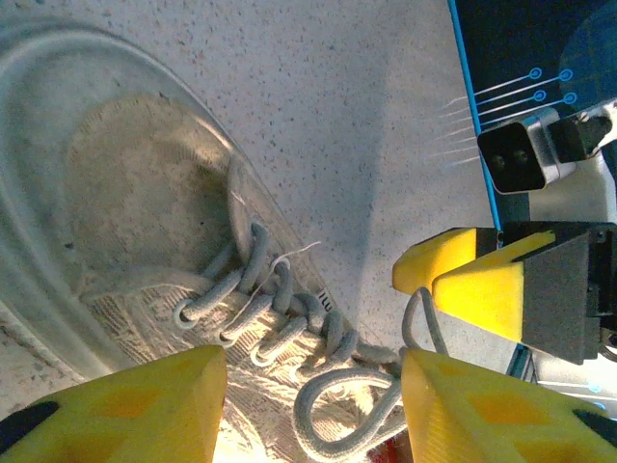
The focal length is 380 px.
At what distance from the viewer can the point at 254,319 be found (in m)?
0.123

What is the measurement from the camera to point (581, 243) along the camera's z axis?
0.534 ft

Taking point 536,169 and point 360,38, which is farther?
point 360,38

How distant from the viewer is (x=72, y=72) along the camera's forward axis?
96 mm

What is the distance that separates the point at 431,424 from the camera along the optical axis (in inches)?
2.85

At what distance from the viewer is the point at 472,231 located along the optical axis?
0.764 feet

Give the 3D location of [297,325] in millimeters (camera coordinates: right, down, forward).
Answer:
(-4, 32, 128)

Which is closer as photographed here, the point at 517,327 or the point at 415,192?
the point at 517,327

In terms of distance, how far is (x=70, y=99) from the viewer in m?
0.094

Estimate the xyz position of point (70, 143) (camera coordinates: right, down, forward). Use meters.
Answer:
(-0.060, -0.022, 0.094)

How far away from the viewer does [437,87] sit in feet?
1.600

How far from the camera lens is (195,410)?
7.3 centimetres

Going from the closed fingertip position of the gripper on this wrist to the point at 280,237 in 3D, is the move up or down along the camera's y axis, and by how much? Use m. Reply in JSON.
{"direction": "up", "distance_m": 0.032}

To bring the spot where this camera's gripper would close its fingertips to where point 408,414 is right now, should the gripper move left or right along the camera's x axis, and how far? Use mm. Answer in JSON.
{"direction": "right", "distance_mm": 22}

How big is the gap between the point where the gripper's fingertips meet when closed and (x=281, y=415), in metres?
0.050

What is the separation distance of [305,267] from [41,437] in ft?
0.361

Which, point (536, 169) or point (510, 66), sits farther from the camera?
point (510, 66)

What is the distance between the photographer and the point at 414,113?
0.411m

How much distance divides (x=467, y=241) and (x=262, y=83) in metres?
0.158

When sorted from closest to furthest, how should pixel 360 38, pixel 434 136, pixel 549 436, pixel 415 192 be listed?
pixel 549 436
pixel 360 38
pixel 415 192
pixel 434 136

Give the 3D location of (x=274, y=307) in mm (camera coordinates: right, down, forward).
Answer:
(-12, 26, 130)

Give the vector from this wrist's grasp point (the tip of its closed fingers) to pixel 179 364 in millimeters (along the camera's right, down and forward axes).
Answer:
(-29, -6, -13)

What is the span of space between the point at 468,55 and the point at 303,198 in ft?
1.950

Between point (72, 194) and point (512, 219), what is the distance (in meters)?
0.712

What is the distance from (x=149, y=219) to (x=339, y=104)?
0.705ft

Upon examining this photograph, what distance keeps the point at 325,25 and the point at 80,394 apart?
0.299m

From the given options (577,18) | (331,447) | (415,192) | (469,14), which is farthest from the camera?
(469,14)
